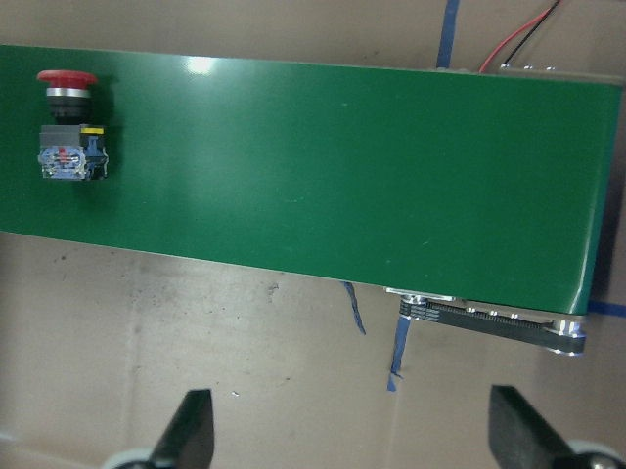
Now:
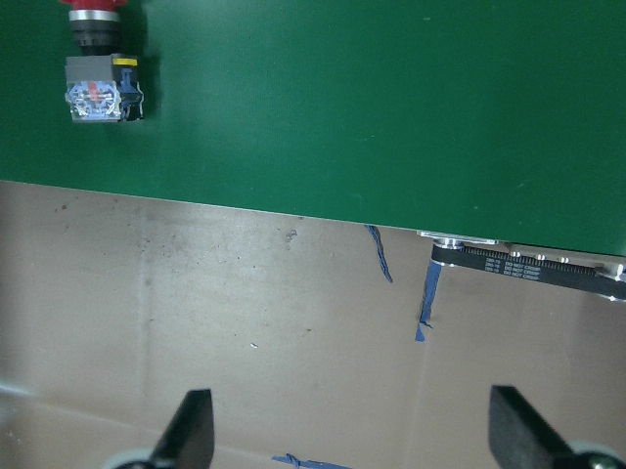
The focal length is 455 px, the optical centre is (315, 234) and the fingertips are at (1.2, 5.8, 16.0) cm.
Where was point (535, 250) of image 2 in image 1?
[488, 306]
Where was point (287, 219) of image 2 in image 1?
[269, 274]
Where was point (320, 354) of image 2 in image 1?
[297, 402]
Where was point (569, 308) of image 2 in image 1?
[526, 361]
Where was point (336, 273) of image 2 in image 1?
[314, 324]
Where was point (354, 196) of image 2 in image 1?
[331, 255]
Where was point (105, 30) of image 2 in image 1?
[76, 104]
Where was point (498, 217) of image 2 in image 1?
[458, 276]
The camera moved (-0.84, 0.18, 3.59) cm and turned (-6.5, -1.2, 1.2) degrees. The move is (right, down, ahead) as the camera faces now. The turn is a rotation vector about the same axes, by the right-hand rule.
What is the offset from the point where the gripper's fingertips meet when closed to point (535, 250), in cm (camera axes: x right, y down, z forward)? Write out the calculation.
In image 1: (488, 306)
Lens distortion: small
Without the rotation = (488, 306) rotated by (6.5, 1.2, -1.2) degrees = (498, 250)
Parallax in x = 498 - 535 = -37 px
Pixels from centre = 498 - 315 = 183 px
Depth = (focal length * move right - pixels from centre * move ahead) / parallax = (455 * (-0.84) - 183 * 3.59) / (-37) = (-382.2 - 656.97) / (-37) = -1039.17 / (-37) = 28.1 cm
Right of the camera = (x - centre x) * depth / focal length = (535 - 315) * 28.1 / 455 = 13.6 cm
Down from the camera = (y - centre y) * depth / focal length = (250 - 234) * 28.1 / 455 = 1.0 cm
Offset = (right, down, depth) - fingertips = (13.6, 1.0, 28.1) - (1.2, 5.8, 16.0) = (12.4, -4.8, 12.1) cm
Would the fingertips close on that exact spot? no
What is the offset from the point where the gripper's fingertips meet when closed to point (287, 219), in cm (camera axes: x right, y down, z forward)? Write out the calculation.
In image 1: (269, 274)
Lens distortion: small
Without the rotation = (269, 274) rotated by (6.5, 1.2, -1.2) degrees = (279, 223)
Parallax in x = 279 - 287 = -8 px, too small to triangulate
Estimated depth: about 37.5 cm
Right of the camera = (x - centre x) * depth / focal length = (287 - 315) * 37.5 / 455 = -2.3 cm
Down from the camera = (y - centre y) * depth / focal length = (219 - 234) * 37.5 / 455 = -1.2 cm
Offset = (right, down, depth) - fingertips = (-2.3, -1.2, 37.5) - (1.2, 5.8, 16.0) = (-3.5, -7.0, 21.5) cm
Would the fingertips close on that exact spot? no
